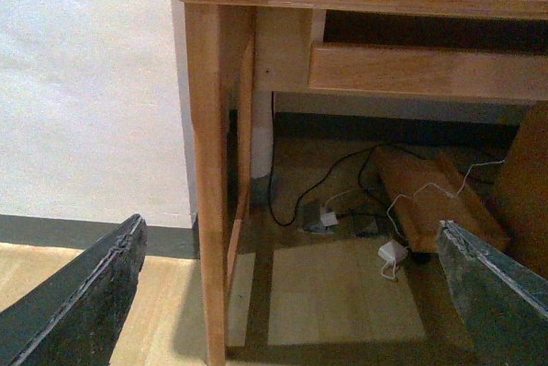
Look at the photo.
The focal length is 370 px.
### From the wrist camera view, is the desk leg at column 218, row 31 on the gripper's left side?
yes

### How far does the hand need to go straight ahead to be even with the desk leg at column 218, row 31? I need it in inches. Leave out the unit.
12.8

